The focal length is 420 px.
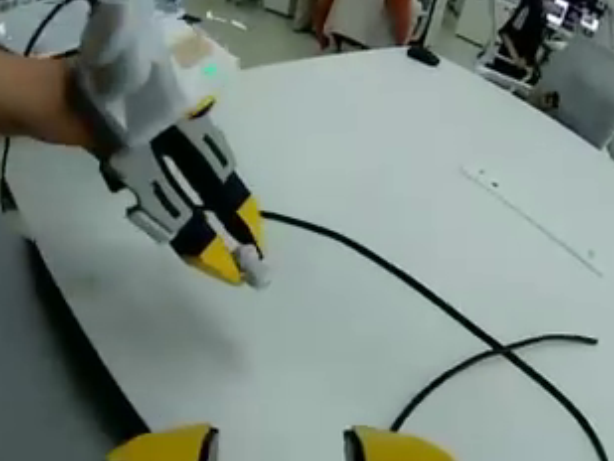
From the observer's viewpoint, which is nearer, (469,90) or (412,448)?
(412,448)

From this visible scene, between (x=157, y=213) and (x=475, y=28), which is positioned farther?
(x=475, y=28)

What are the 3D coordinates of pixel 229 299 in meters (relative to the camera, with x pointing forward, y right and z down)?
(0.379, -0.071, 0.063)

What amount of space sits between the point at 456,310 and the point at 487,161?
386 mm

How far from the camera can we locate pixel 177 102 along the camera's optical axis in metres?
0.200

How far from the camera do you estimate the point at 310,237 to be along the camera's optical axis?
46.2 cm

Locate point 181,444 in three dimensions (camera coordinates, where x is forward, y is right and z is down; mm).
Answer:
(93, -31, 54)

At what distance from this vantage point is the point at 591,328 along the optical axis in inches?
17.07

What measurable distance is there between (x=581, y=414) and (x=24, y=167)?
0.728 meters

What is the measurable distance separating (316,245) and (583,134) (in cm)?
130.7

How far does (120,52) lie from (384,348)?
31.7 centimetres

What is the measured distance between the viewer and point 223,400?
0.996 feet

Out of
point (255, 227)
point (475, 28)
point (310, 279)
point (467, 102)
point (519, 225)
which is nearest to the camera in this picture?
point (255, 227)

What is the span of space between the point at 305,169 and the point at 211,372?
0.319m

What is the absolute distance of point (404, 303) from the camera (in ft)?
1.359

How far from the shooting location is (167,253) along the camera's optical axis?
1.331 feet

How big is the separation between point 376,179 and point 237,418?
0.383 meters

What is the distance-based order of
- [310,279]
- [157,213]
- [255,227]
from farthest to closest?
[310,279] > [255,227] > [157,213]

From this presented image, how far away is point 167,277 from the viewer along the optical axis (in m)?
0.383

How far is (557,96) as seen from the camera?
4.377 ft

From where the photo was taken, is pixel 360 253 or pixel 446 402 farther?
pixel 360 253

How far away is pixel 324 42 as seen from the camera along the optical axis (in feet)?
10.468

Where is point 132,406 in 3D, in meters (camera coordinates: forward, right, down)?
(0.285, -0.135, 0.136)
